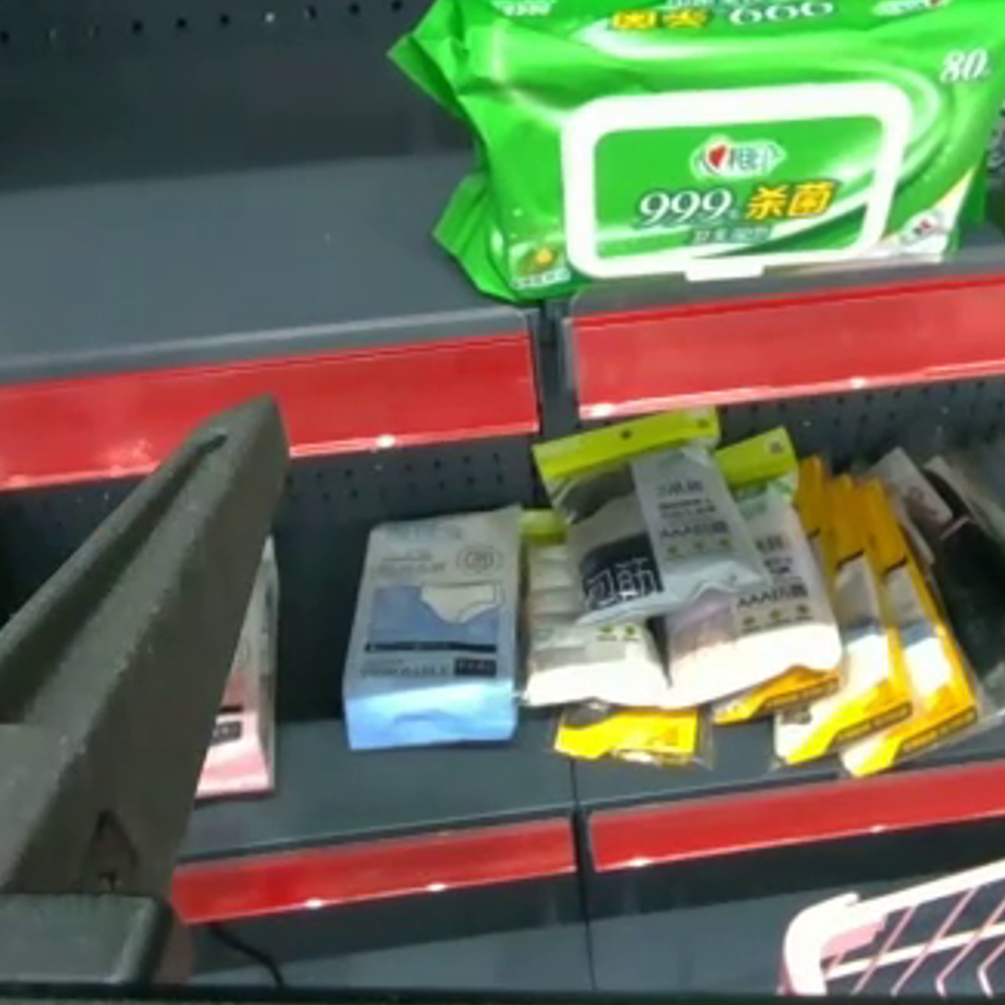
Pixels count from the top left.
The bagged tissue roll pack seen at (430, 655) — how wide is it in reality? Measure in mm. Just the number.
121
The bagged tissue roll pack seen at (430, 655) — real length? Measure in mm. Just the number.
180
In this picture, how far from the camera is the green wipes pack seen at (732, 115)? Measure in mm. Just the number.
340
